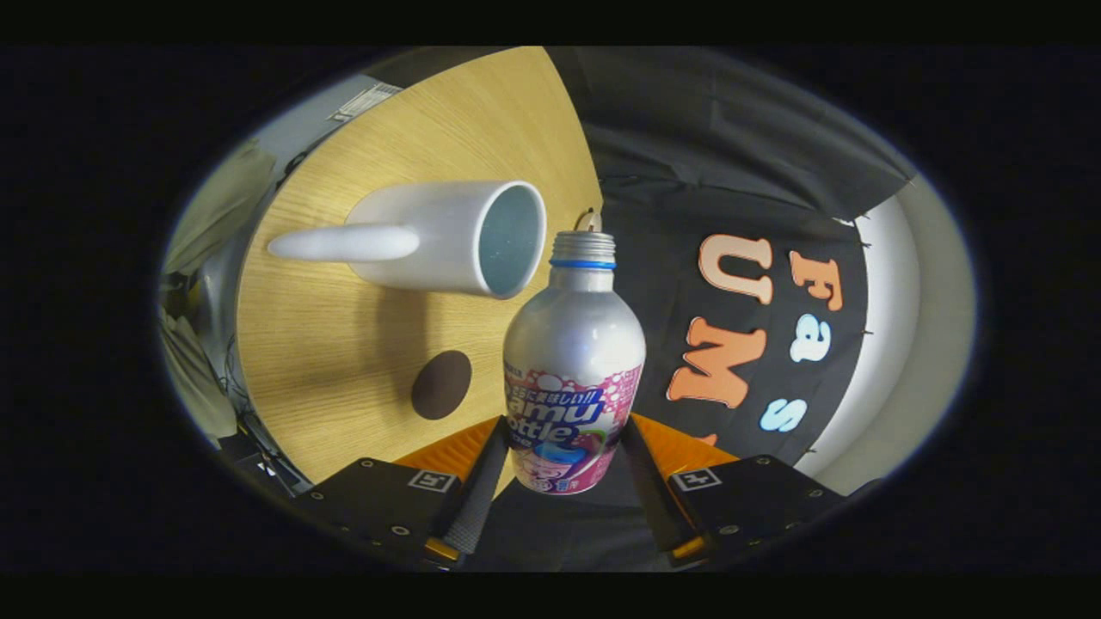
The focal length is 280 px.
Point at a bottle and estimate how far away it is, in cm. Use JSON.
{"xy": [575, 342], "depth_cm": 10.3}
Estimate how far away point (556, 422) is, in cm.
11.1
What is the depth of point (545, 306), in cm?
11.2
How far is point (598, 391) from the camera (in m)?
0.107
